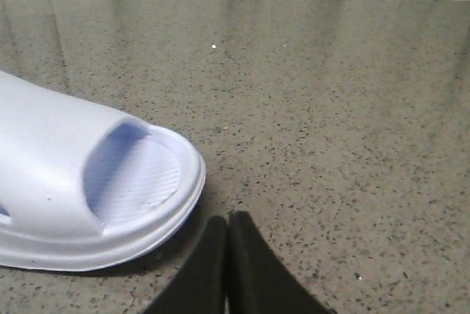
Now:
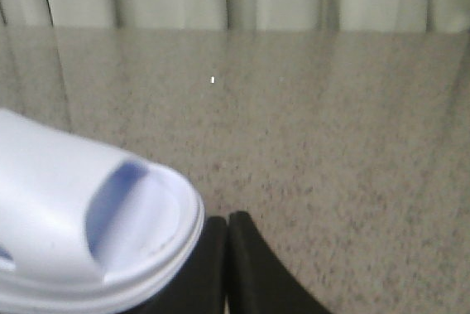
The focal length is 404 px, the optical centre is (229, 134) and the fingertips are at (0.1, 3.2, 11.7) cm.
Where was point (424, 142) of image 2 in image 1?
[432, 105]
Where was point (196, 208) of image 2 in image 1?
[197, 168]
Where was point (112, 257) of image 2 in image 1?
[112, 211]
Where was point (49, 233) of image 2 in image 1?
[46, 189]
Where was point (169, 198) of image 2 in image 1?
[169, 158]
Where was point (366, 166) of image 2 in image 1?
[371, 128]
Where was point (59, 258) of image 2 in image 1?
[57, 212]
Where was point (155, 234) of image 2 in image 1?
[155, 191]
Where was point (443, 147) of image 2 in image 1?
[451, 110]
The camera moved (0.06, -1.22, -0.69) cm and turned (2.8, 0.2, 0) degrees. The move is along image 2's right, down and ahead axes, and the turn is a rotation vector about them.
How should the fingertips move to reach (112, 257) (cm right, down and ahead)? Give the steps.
Same point in image 1: (112, 211)
Lens distortion: small
With the camera's turn undone = (112, 211) rotated by (-2.8, -0.2, 0) degrees = (109, 232)
Parallax in y = 232 - 257 = -25 px
Pixels from centre = 232 - 134 = 98 px
Depth = (focal length * move down - pixels from centre * move ahead) / parallax = (404 * (-1.22) - 98 * (-0.69)) / (-25) = (-492.88 - (-67.62)) / (-25) = -425.26 / (-25) = 17.0 cm
Right of the camera = (x - centre x) * depth / focal length = (112 - 229) * 17.0 / 404 = -4.9 cm
Down from the camera = (y - centre y) * depth / focal length = (257 - 134) * 17.0 / 404 = 5.2 cm
From the fingertips = (right, down, depth) - fingertips = (-4.9, 5.2, 17.0) - (0.1, 3.2, 11.7) = (-5.0, 2.0, 5.3) cm
If I closed now, would that point be between the fingertips? no
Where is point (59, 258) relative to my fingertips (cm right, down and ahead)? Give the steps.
Same point in image 1: (57, 212)
Lens distortion: small
With the camera's turn undone = (57, 212) rotated by (-2.8, -0.2, 0) degrees = (53, 233)
Parallax in y = 233 - 258 = -25 px
Pixels from centre = 233 - 134 = 99 px
Depth = (focal length * move down - pixels from centre * move ahead) / parallax = (404 * (-1.22) - 99 * (-0.69)) / (-25) = (-492.88 - (-68.31)) / (-25) = -424.57 / (-25) = 17.0 cm
Right of the camera ≈ -7.0 cm
Down from the camera ≈ 5.2 cm
From the fingertips = (right, down, depth) - fingertips = (-7.0, 5.2, 17.0) - (0.1, 3.2, 11.7) = (-7.1, 2.0, 5.3) cm
If I closed now, would that point be between the fingertips? no
